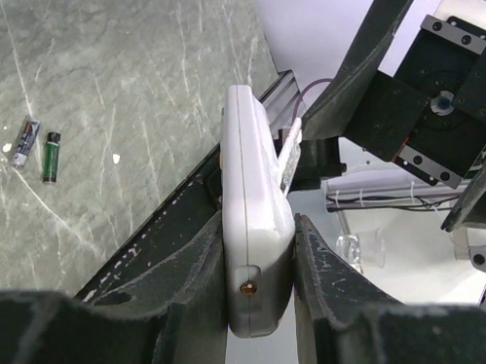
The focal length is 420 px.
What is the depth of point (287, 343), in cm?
69.5
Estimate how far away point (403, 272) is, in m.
1.222
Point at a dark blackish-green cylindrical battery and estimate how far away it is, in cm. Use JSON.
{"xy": [53, 137], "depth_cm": 35.0}
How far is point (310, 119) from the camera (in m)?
0.215
